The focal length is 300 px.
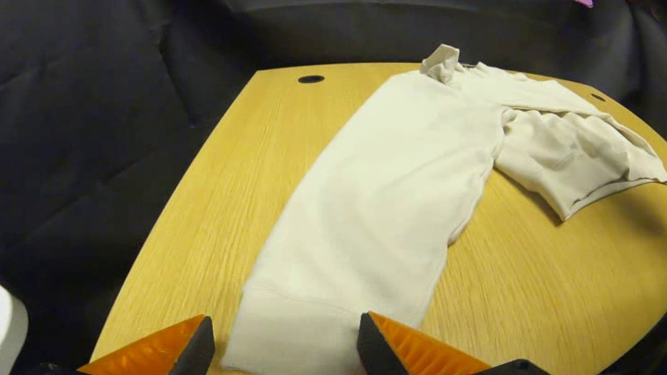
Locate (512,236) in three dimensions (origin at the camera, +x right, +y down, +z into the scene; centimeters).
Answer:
(14.1, 4.0, 19.7)

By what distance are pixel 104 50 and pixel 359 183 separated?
24.74 inches

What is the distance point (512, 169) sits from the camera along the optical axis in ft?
0.81

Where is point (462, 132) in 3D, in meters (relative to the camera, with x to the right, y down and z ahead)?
(0.140, -0.068, 0.294)

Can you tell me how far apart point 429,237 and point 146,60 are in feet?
2.32

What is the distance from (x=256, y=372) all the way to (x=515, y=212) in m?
0.23

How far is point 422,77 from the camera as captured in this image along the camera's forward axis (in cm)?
41.5

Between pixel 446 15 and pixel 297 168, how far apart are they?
0.64 meters

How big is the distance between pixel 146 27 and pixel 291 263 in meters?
0.71

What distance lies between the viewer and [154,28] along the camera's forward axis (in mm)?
512

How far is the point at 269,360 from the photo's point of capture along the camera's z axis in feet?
0.41

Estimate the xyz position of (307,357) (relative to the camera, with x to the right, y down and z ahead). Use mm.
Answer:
(-10, 99, 128)

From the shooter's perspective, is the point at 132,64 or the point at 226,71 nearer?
the point at 132,64

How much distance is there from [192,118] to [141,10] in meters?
0.37

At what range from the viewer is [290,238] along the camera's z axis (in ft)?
0.63

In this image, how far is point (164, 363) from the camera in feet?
0.25

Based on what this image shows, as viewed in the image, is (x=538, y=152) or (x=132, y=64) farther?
(x=132, y=64)

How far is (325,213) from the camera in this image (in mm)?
211

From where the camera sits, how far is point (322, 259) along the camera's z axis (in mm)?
181

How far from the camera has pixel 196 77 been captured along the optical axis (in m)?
0.64

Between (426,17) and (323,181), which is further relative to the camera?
(426,17)

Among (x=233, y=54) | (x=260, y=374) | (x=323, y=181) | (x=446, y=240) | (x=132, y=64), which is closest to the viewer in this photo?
(x=260, y=374)

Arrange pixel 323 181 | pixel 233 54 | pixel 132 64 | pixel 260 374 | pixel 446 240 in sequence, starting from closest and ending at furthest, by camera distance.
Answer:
pixel 260 374
pixel 446 240
pixel 323 181
pixel 132 64
pixel 233 54
